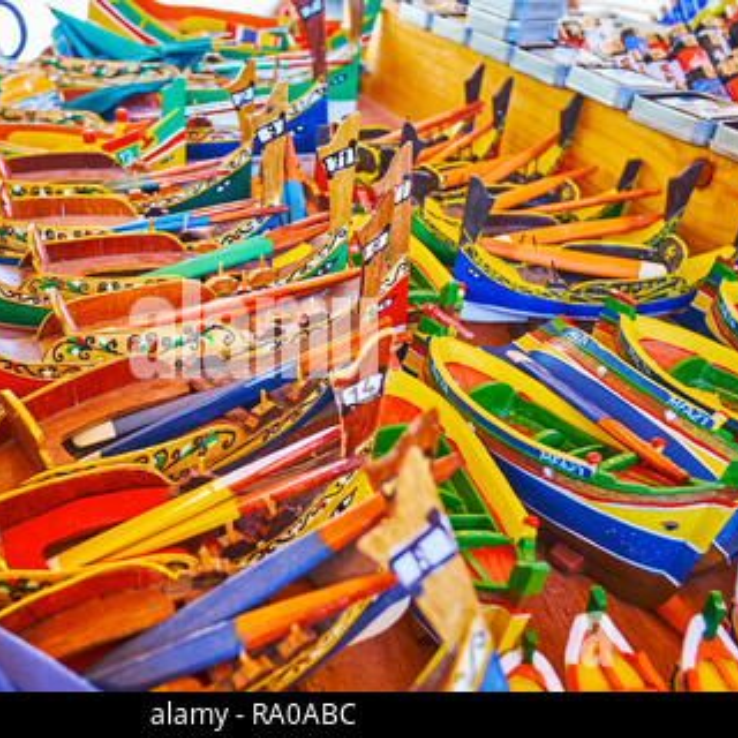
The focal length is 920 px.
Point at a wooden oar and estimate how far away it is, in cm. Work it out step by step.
Pixel: (238, 635)
Edge pixels: (100, 686), (395, 577)
Size in the image = √((395 − 100)² + (686 − 577)²) = 314 px
Real size ≈ 10.7 cm
Distance from the camera = focal length × real size ÷ size in the image = 920 × 10.7 ÷ 314 = 31.4 cm
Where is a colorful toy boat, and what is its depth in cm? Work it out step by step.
Pixel: (589, 476)
Edge pixels: (430, 354), (697, 559)
Size in the image = √((697 − 430)² + (559 − 354)²) = 337 px
Real size ≈ 15.7 cm
Distance from the camera = focal length × real size ÷ size in the image = 920 × 15.7 ÷ 337 = 42.9 cm
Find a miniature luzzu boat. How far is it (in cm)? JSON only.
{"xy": [243, 610], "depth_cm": 32.6}
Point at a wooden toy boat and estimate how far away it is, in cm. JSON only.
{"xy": [121, 582], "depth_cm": 34.9}
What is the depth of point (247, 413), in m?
0.443
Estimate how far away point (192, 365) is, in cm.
48.3
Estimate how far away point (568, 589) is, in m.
0.427
